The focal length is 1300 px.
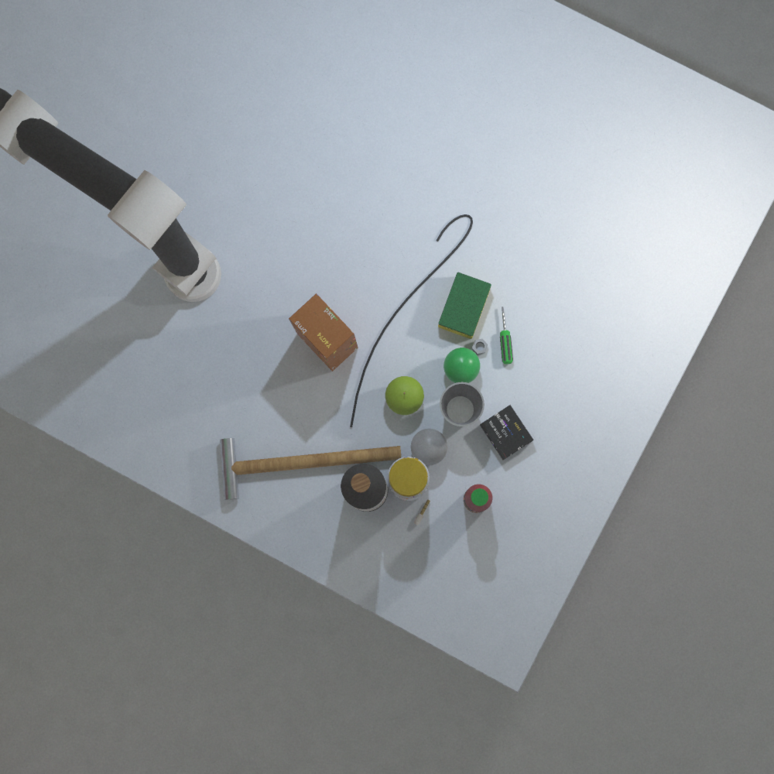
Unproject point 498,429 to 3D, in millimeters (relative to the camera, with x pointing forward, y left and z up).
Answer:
(2356, -201, -76)

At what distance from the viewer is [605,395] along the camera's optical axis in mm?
2384

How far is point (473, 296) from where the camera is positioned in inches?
93.42

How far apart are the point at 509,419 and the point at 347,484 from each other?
1.198 feet

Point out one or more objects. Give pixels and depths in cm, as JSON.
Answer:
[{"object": "screwdriver", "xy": [505, 343], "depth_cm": 238.0}, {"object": "bottle", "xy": [364, 488], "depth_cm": 207.2}]

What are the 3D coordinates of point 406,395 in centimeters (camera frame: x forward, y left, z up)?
(232.6, -3.5, -1.5)

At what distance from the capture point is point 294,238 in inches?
95.76

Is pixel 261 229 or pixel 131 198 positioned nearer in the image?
pixel 131 198

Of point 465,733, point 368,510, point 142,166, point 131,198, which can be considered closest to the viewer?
point 131,198

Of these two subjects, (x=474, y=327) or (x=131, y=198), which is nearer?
(x=131, y=198)

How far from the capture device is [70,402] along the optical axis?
2.403 m

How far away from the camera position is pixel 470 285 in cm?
237.6

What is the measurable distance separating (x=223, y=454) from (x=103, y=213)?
515 millimetres

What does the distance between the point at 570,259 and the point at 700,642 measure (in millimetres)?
1197

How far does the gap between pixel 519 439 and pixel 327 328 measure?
410mm

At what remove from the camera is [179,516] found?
126.28 inches

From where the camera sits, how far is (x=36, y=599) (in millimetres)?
3190

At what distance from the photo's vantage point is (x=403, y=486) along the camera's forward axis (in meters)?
2.239
